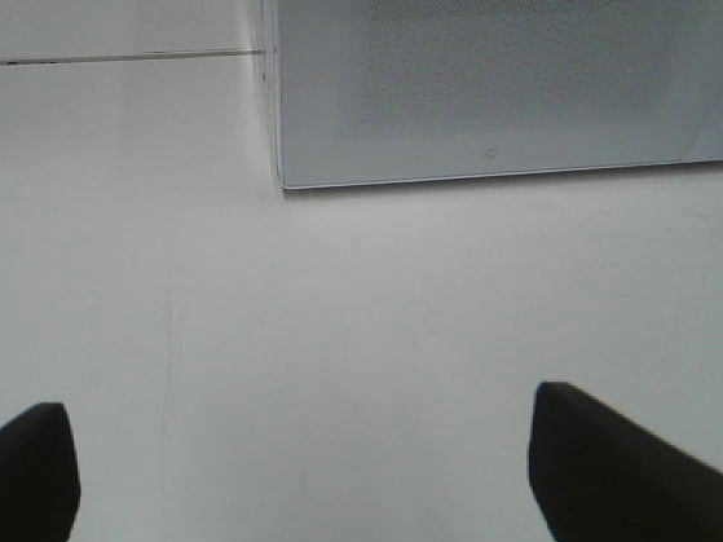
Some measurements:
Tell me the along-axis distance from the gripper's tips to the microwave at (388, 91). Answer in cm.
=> Approximately 40.1 cm
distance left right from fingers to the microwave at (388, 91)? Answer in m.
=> 0.068 m right
